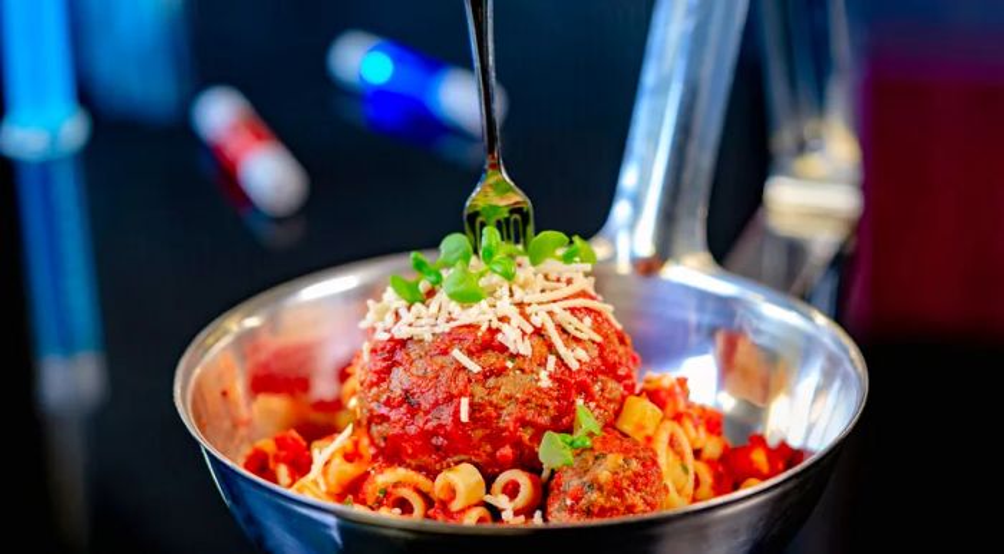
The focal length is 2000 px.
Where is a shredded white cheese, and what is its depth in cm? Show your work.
Location: (504, 315)
Endpoints: (360, 323), (613, 309)
Size in pixels = sqrt((613 - 360)^2 + (323 - 309)^2) = 253 px
Actual size ≈ 7.3 cm
Distance from the camera = focal length * actual size / size in pixels = 2000 * 7.3 / 253 = 57.7 cm
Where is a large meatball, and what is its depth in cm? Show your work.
Location: (485, 396)
Endpoints: (362, 414), (634, 373)
Size in pixels = sqrt((634 - 362)^2 + (414 - 373)^2) = 275 px
Actual size ≈ 7.8 cm
Distance from the camera = focal length * actual size / size in pixels = 2000 * 7.8 / 275 = 56.7 cm
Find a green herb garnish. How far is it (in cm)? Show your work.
Location: (491, 260)
Endpoints: (390, 283), (588, 243)
Size in pixels = sqrt((588 - 390)^2 + (283 - 243)^2) = 202 px
Actual size ≈ 5.9 cm
Distance from the camera = focal length * actual size / size in pixels = 2000 * 5.9 / 202 = 58.4 cm
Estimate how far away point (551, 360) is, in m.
0.568
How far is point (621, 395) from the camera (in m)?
0.587
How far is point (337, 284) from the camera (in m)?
0.662
